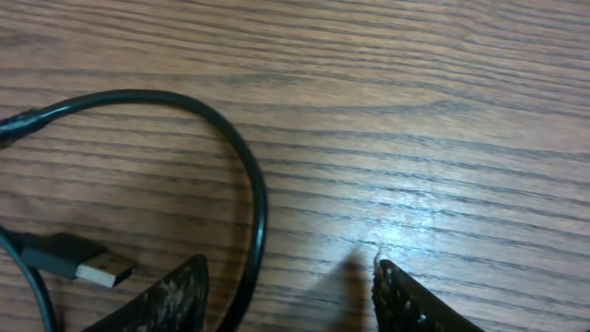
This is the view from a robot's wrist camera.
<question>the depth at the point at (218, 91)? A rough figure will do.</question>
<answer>about 12 centimeters</answer>
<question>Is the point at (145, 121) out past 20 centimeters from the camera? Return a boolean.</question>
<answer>false</answer>
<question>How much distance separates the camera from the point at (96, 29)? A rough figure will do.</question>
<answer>about 13 centimeters</answer>
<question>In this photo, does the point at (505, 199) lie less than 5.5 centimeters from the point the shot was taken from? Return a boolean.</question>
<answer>false</answer>
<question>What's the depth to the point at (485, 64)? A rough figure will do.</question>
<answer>about 13 centimeters</answer>
